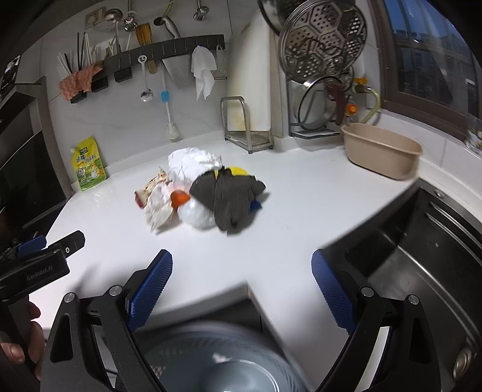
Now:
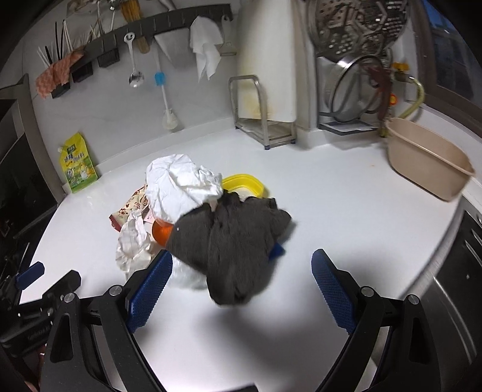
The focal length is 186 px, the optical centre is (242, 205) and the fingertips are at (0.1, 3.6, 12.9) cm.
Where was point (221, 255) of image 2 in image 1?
[222, 194]
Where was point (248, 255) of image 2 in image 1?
[238, 198]
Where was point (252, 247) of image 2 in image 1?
[240, 194]
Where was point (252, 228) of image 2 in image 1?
[239, 185]
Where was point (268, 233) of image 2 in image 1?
[250, 190]
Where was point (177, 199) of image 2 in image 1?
[195, 167]
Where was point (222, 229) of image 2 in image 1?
[222, 184]
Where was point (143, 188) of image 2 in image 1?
[158, 176]
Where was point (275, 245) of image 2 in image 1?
[254, 200]
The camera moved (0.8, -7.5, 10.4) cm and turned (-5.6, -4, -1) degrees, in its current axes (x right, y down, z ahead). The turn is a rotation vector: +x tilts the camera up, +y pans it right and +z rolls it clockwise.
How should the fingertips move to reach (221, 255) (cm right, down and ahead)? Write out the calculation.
In image 1: (222, 194)
Lens distortion: small
Without the rotation = (222, 194) rotated by (5.6, 4, 1) degrees = (235, 175)
Disparity in y = 175 - 255 = -80 px
Pixels from centre = 175 - 205 = -30 px
Depth = (focal length · move down - pixels from centre · move ahead) / disparity = (186 · (-7.5) - (-30) · 10.4) / (-80) = (-1395 - (-312)) / (-80) = -1083 / (-80) = 13.5 cm
Right of the camera = (x - centre x) · depth / focal length = (221 - 242) · 13.5 / 186 = -1.5 cm
Down from the camera = (y - centre y) · depth / focal length = (255 - 205) · 13.5 / 186 = 3.6 cm
From the fingertips = (right, down, depth) - fingertips = (-1.5, 3.6, 13.5) - (0.1, 3.6, 12.9) = (-1.6, 0.0, 0.6) cm
Between the fingers? maybe
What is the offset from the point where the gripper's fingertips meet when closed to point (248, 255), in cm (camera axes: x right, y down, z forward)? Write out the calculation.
In image 1: (238, 198)
Lens distortion: small
Without the rotation = (238, 198) rotated by (5.6, 4, 1) degrees = (251, 180)
Disparity in y = 180 - 255 = -75 px
Pixels from centre = 180 - 205 = -25 px
Depth = (focal length · move down - pixels from centre · move ahead) / disparity = (186 · (-7.5) - (-25) · 10.4) / (-75) = (-1395 - (-260)) / (-75) = -1135 / (-75) = 15.1 cm
Right of the camera = (x - centre x) · depth / focal length = (248 - 242) · 15.1 / 186 = 0.5 cm
Down from the camera = (y - centre y) · depth / focal length = (255 - 205) · 15.1 / 186 = 4.1 cm
From the fingertips = (right, down, depth) - fingertips = (0.5, 4.1, 15.1) - (0.1, 3.6, 12.9) = (0.4, 0.5, 2.2) cm
Between the fingers? no
